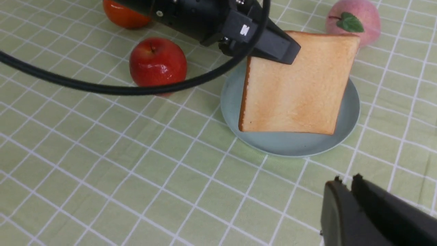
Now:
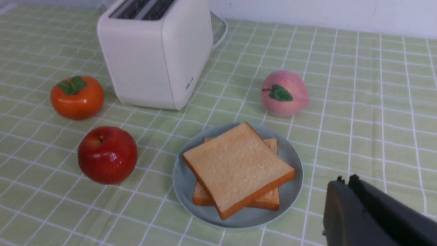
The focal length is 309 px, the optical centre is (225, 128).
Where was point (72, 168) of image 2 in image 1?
[122, 76]
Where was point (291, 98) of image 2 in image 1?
[361, 29]
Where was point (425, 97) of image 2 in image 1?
out of view
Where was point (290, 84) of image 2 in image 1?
[363, 14]
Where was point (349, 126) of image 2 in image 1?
[419, 68]
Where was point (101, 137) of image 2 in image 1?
[153, 48]
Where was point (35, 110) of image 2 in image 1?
[88, 13]
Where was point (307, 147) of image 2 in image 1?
[367, 85]
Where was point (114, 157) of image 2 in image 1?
[165, 69]
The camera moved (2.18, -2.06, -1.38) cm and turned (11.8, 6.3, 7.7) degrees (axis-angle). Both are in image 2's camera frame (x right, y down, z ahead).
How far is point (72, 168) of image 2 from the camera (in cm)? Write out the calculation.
Same point in image 1: (122, 76)
Lens distortion: small
Corrected for the turn = (122, 76) rotated by (-11.8, -6.3, -7.7) degrees = (82, 156)
Disparity in y = 156 - 168 = -12 px
Pixels from centre = 156 - 128 = 28 px
Depth = (focal length * move down - pixels from centre * move ahead) / disparity = (309 * (-2.06) - 28 * (-1.38)) / (-12) = (-636.54 - (-38.64)) / (-12) = -597.9 / (-12) = 49.8 cm
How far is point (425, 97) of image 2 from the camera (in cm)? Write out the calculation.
Same point in image 1: out of view, so can't triangulate
Estimated depth ~ 54.9 cm
